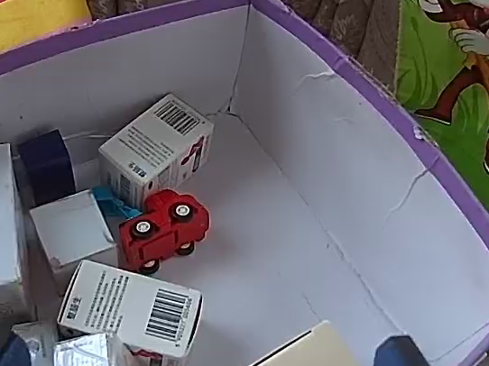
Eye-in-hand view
Is the width of the red toy car seen at (162,227) small enough for fingers that open to 6 centimeters? Return a boolean.
True

Which horizontal direction should the red toy car seen at (162,227) be moved so that it is in the centre of the image, not off to one side?
Right

